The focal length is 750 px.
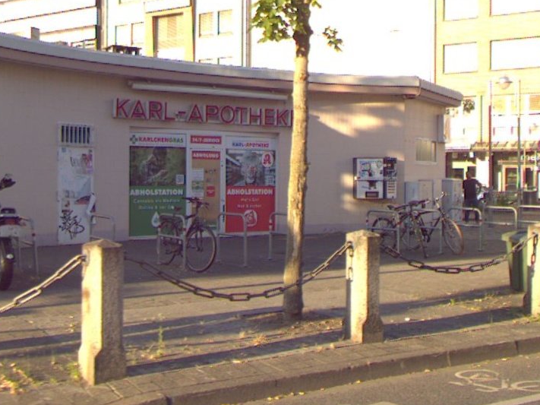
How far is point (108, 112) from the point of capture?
53.4ft

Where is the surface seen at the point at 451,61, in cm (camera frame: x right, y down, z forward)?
(1103, -837, 4709)

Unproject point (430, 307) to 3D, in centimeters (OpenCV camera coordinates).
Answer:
(181, 115, 892)

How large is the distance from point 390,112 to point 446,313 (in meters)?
12.5

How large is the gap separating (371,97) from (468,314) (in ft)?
40.8

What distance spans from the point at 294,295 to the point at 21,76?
8.90m

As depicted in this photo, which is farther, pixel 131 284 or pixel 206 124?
pixel 206 124

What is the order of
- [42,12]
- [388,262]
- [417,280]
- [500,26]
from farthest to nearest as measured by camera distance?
[42,12], [500,26], [388,262], [417,280]

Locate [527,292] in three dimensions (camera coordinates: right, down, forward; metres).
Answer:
(2.98, 1.01, 9.19)

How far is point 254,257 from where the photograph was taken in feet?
41.5

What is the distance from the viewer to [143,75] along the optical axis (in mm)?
16652

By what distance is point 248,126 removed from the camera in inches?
741

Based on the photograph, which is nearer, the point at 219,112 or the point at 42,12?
the point at 219,112

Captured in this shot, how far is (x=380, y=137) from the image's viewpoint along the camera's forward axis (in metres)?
20.4

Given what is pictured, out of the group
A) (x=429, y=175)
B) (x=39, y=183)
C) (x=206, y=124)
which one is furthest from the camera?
(x=429, y=175)

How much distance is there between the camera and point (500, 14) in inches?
1789

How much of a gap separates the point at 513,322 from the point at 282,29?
12.7ft

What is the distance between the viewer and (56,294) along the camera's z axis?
8654mm

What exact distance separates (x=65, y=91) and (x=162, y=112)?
2559 mm

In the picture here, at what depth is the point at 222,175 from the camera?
60.8ft

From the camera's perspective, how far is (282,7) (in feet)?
25.3

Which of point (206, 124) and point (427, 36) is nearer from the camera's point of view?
point (206, 124)

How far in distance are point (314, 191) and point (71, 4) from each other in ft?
156
